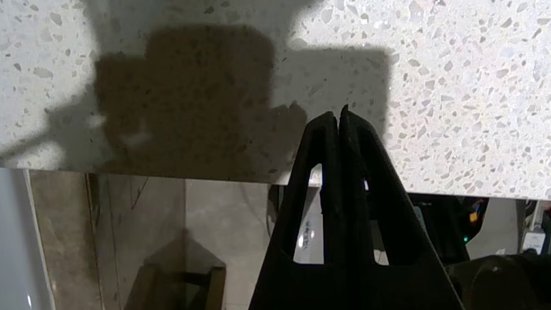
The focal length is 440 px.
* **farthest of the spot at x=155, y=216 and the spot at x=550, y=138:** the spot at x=155, y=216
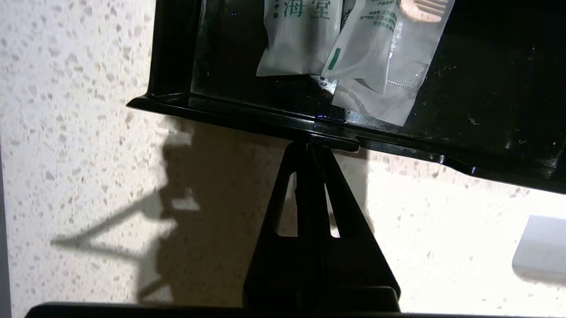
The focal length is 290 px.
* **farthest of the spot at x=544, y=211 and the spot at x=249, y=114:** the spot at x=544, y=211
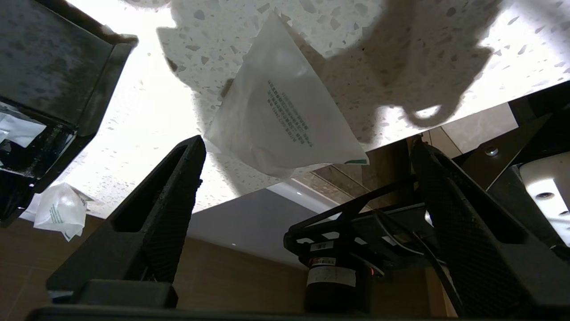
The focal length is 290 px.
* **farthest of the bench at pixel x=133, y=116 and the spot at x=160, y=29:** the bench at pixel x=133, y=116
